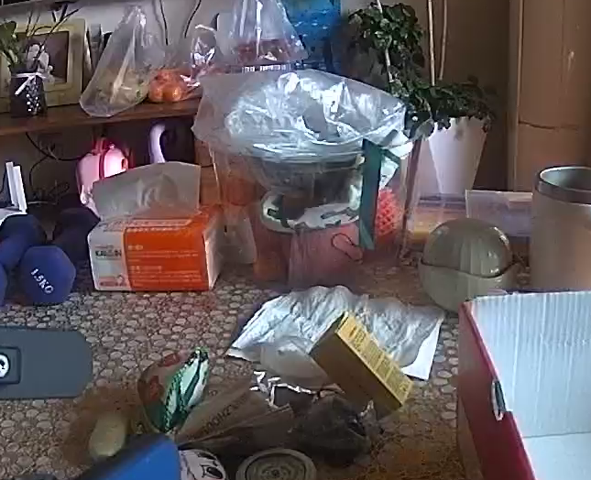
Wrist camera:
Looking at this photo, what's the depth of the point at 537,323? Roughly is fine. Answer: Roughly 41 centimetres.
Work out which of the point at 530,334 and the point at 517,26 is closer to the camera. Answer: The point at 530,334.
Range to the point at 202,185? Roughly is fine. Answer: Roughly 72 centimetres.
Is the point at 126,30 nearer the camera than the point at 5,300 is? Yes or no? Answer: No.
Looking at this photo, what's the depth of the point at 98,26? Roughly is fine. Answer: Roughly 204 centimetres.
